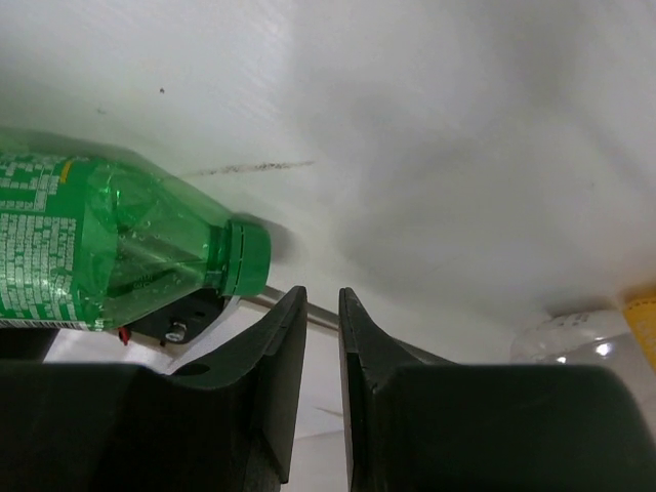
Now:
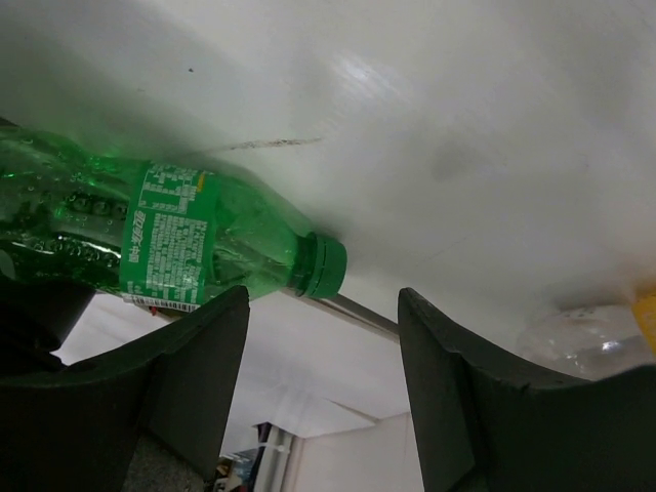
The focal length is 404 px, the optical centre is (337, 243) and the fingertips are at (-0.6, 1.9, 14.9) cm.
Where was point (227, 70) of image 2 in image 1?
[204, 91]
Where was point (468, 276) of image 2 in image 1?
[464, 289]
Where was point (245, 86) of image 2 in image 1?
[227, 109]
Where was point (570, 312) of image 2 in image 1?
[562, 318]
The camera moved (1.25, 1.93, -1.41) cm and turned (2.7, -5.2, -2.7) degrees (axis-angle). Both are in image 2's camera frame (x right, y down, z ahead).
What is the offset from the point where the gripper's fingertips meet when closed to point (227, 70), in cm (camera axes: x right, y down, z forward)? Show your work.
Same point in image 1: (204, 91)
Lens distortion: small
With the camera's turn undone = (204, 91) rotated by (-2.7, 5.2, 2.7) degrees = (252, 111)
Shift in y = 111 - 70 = 41 px
Pixels from centre = 111 - 243 = -132 px
Depth = (focal length * move down - pixels from centre * move ahead) / shift = (404 * 1.93 - (-132) * (-1.41)) / 41 = (779.72 - 186.12) / 41 = 593.6 / 41 = 14.5 cm
Right of the camera = (x - centre x) * depth / focal length = (227 - 337) * 14.5 / 404 = -3.9 cm
Down from the camera = (y - centre y) * depth / focal length = (70 - 243) * 14.5 / 404 = -6.2 cm
Offset = (right, down, depth) - fingertips = (-3.9, -6.2, 14.5) - (-0.6, 1.9, 14.9) = (-3.3, -8.1, -0.4) cm
Between the fingers? no
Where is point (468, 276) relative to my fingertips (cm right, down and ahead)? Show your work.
Same point in image 1: (464, 289)
Lens distortion: small
With the camera's turn undone = (464, 289) rotated by (-2.7, 5.2, 2.7) degrees = (504, 317)
Shift in y = 317 - 276 = 41 px
Pixels from centre = 317 - 243 = 74 px
Depth = (focal length * move down - pixels from centre * move ahead) / shift = (404 * 1.93 - 74 * (-1.41)) / 41 = (779.72 - (-104.34)) / 41 = 884.06 / 41 = 21.6 cm
Right of the camera = (x - centre x) * depth / focal length = (468 - 337) * 21.6 / 404 = 7.0 cm
Down from the camera = (y - centre y) * depth / focal length = (276 - 243) * 21.6 / 404 = 1.8 cm
Offset = (right, down, depth) - fingertips = (7.0, 1.8, 21.6) - (-0.6, 1.9, 14.9) = (7.6, -0.1, 6.7) cm
Between the fingers? no
